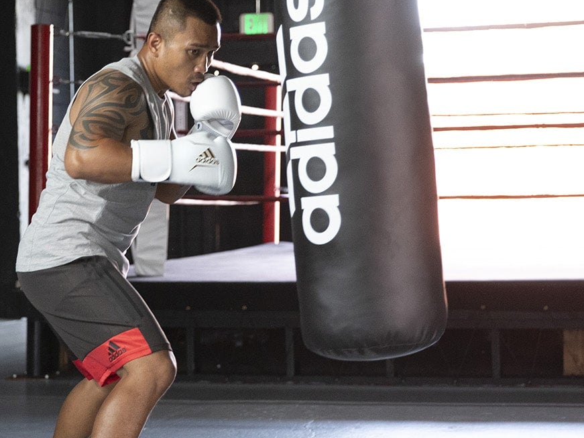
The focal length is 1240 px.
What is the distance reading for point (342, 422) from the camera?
13.8 feet

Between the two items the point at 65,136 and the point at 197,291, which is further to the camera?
the point at 197,291

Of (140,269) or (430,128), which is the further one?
(140,269)

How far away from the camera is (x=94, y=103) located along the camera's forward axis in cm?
256

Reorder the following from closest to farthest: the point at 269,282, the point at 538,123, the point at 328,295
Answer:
the point at 328,295 → the point at 269,282 → the point at 538,123

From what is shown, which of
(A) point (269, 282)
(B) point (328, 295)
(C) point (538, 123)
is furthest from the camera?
(C) point (538, 123)

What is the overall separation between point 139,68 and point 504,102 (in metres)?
6.09

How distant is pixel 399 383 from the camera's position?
16.3ft

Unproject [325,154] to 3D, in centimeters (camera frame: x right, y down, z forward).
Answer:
(7, -13, 247)

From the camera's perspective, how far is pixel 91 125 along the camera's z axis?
99.5 inches

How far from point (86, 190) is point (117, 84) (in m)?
0.24

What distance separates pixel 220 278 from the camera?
502 cm

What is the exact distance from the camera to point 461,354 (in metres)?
5.07

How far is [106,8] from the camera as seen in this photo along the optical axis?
962 centimetres

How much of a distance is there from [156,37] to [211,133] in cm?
25

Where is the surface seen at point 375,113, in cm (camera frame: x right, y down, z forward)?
(16, -21, 246)

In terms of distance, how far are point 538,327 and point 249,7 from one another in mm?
5149

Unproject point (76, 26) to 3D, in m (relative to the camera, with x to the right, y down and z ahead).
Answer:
(-1.61, -1.45, 9.18)

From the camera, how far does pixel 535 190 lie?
8284 millimetres

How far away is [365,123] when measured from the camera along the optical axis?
8.07 ft

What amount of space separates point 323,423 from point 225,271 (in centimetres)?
133

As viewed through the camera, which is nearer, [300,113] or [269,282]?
[300,113]

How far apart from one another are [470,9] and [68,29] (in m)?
2.85
